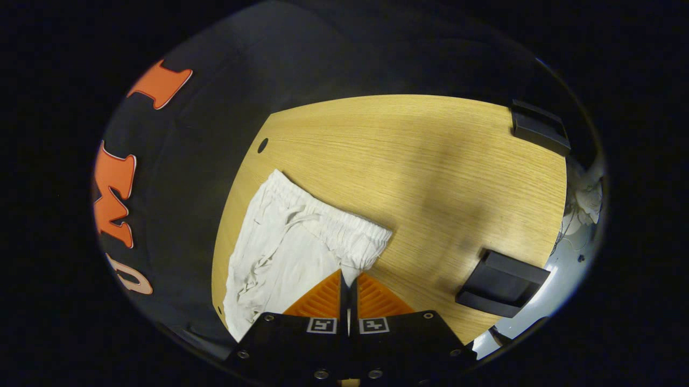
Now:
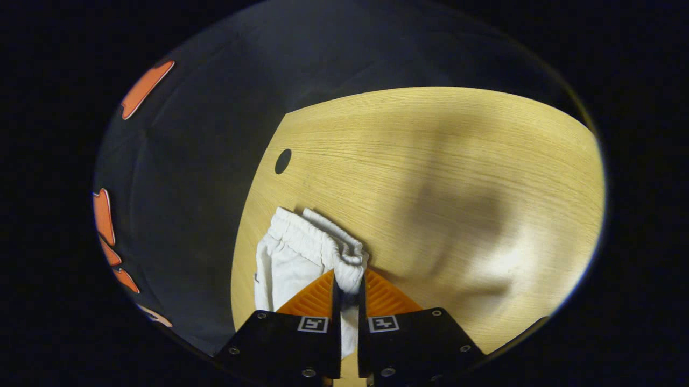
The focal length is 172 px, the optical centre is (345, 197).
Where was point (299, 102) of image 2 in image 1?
[282, 105]
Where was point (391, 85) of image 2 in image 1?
[348, 93]
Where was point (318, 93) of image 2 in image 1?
[295, 99]
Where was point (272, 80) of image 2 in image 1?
[263, 91]
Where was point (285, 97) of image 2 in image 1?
[271, 100]
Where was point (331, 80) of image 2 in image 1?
[305, 89]
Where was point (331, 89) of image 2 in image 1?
[305, 96]
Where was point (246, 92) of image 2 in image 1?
[246, 99]
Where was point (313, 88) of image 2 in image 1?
[291, 96]
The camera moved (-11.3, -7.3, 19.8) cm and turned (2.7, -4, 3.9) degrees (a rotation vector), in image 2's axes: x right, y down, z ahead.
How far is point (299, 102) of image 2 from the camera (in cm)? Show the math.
In image 1: (282, 105)
Lens distortion: too large to triangulate
Depth: about 37.5 cm
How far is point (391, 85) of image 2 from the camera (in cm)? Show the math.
In image 1: (348, 93)
Lens distortion: too large to triangulate
Depth: about 38.7 cm
